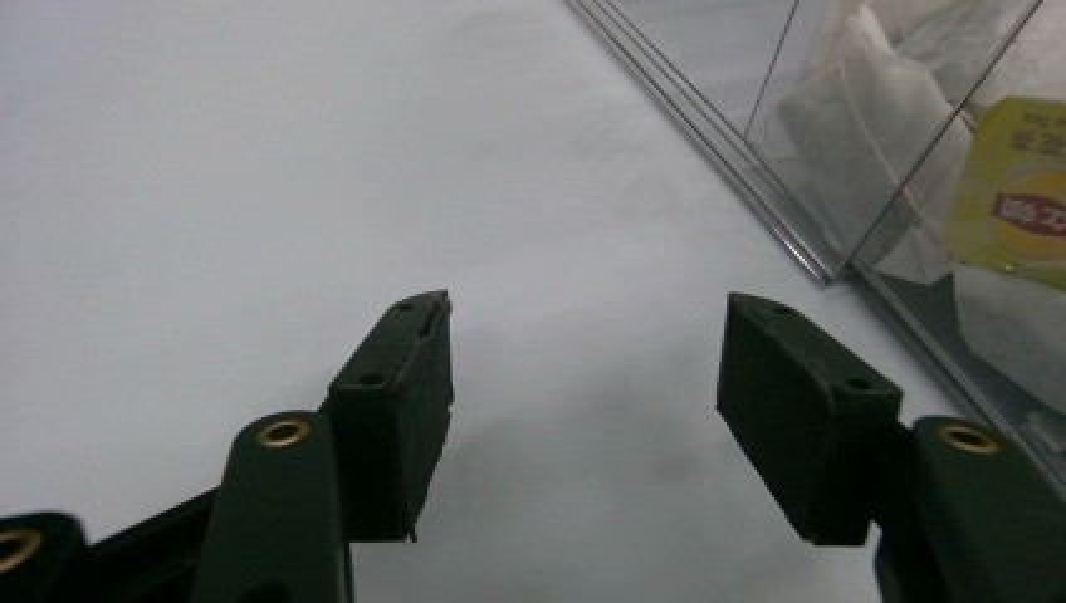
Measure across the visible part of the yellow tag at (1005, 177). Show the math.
Real span ≈ 3.2 cm
Edges: (1005, 99), (1005, 272)
Apparent span = 272 − 99 = 173 px
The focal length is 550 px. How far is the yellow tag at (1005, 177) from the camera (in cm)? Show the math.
Depth = focal length × real span / apparent span = 550 × 3.2 / 173 = 10.2 cm
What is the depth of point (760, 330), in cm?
8.3
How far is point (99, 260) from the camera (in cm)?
14.5
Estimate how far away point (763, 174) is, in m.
0.17
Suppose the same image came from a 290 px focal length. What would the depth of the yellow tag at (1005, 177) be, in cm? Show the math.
Depth = focal length × real span / apparent span = 290 × 3.2 / 173 = 5.4 cm
